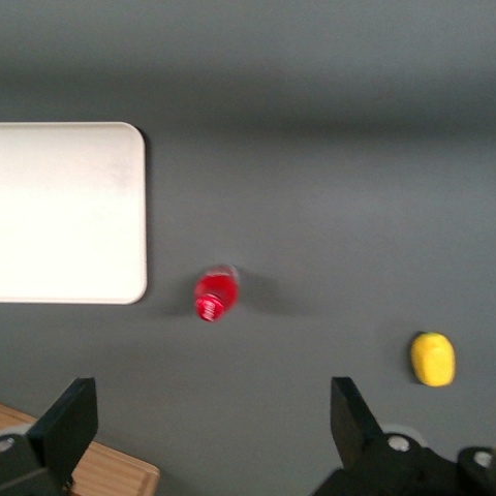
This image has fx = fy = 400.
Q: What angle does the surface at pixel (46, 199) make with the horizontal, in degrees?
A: Around 0°
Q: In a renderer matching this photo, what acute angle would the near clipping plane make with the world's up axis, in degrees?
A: Around 85°
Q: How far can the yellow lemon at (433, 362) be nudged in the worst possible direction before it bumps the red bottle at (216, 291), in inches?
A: Around 10.8 inches
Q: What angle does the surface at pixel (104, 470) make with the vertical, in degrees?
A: Around 3°
